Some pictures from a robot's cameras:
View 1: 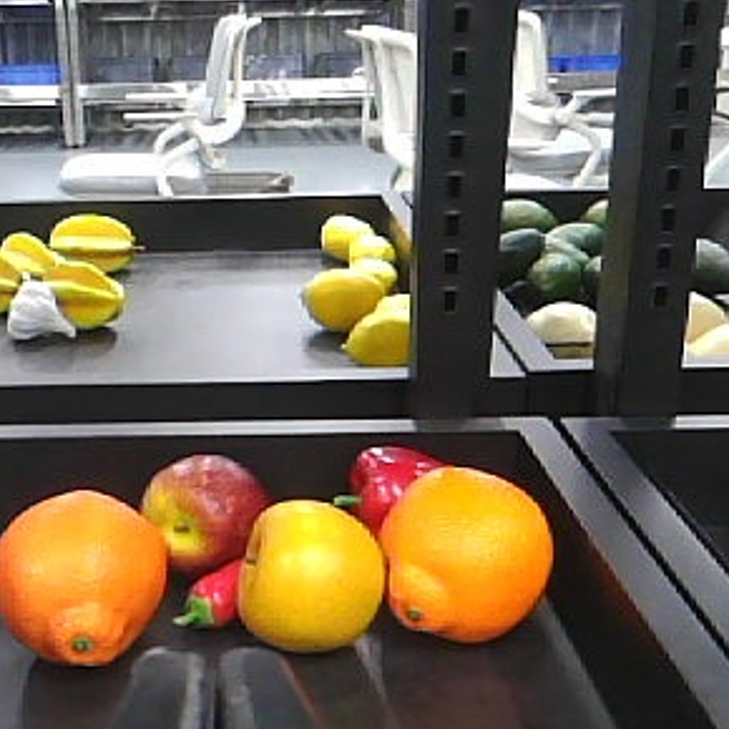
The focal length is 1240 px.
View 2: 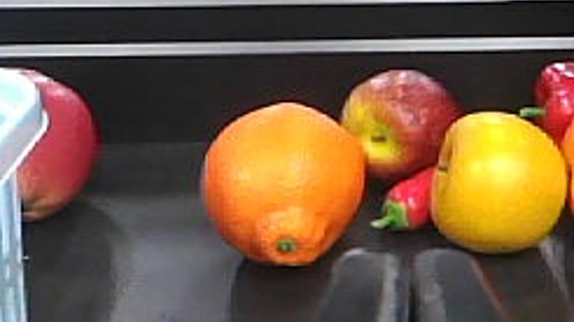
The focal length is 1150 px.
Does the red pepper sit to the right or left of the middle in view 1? left
